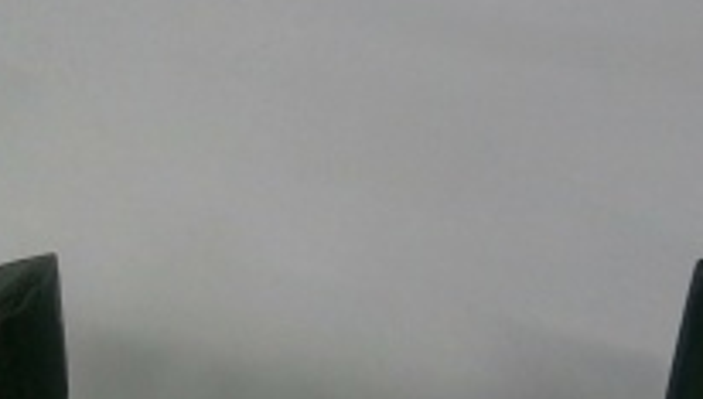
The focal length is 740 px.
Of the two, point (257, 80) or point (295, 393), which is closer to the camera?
point (295, 393)

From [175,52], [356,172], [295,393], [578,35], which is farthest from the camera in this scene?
[578,35]

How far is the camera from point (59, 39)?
187 mm

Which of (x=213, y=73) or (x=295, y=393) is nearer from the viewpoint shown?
(x=295, y=393)

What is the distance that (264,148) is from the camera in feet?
0.548

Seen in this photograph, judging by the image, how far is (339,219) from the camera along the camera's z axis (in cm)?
15.5

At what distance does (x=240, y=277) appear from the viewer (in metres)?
0.142

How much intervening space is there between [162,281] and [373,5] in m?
0.108

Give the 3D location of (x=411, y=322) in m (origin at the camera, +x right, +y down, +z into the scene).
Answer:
(0.011, 0.023, 0.139)

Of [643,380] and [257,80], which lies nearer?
[643,380]

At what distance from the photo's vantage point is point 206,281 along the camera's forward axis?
0.462 ft

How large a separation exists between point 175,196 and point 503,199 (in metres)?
0.070

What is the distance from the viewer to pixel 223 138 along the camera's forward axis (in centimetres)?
16.8

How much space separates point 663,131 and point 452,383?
0.091 meters

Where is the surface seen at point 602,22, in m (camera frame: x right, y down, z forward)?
(0.068, -0.048, 0.214)

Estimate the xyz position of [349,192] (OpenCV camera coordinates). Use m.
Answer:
(-0.001, -0.001, 0.161)

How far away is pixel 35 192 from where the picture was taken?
151mm

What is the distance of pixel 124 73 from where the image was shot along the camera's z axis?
0.591 ft

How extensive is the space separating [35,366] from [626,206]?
0.129 meters

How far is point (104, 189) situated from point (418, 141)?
0.233 ft

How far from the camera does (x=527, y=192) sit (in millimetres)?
166

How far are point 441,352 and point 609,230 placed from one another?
1.98 inches

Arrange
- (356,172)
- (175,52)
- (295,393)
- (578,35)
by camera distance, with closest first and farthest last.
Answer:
(295,393) < (356,172) < (175,52) < (578,35)
